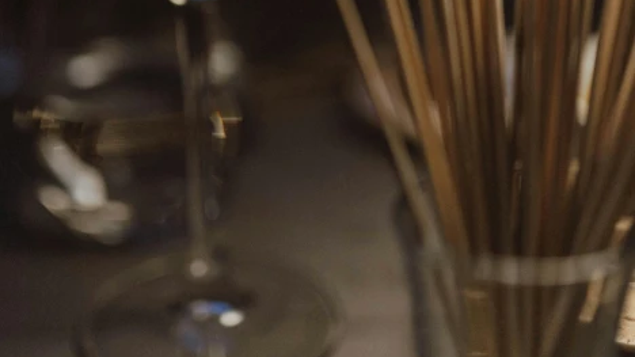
How long is the wine glass stem at (197, 130), measured along its longest visible side? A rough figure will do. Write numbers in words. Three inches
Camera distance of the thin bamboo skewer at (575, 33)? A rough figure will do. Write numbers in words. Fifteen inches
Would a 0.7 inches slot accommodate the wine glass stem at (197, 130) widthwise? Write 1 for yes and 0 for no. 1
